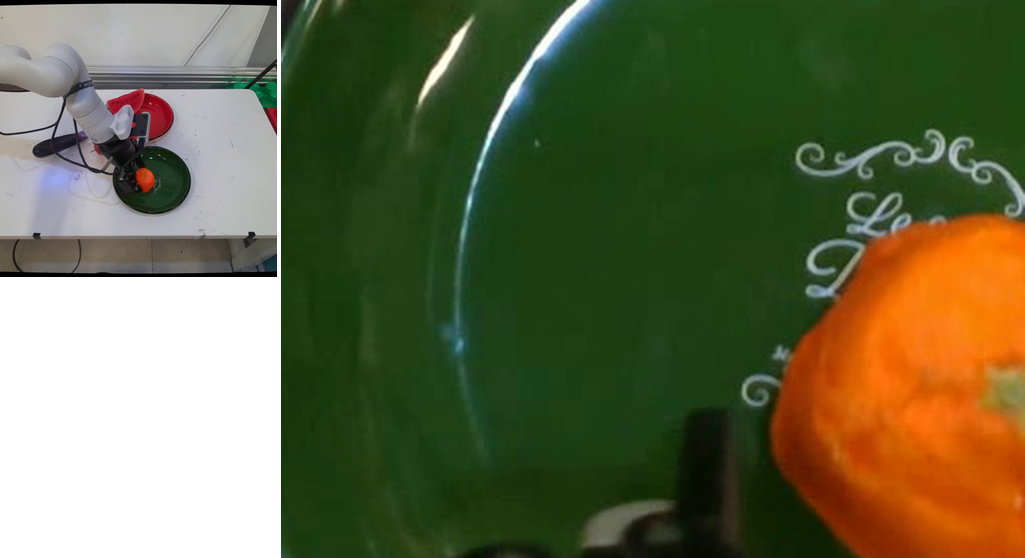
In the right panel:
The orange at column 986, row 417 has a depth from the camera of 7.0 in.
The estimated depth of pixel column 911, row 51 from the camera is 9.1 in.
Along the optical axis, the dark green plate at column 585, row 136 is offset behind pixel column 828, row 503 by 1.6 in.
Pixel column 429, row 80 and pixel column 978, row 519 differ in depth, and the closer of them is pixel column 978, row 519.
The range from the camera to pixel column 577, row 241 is 9.1 in.
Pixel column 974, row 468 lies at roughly 7.0 in from the camera.
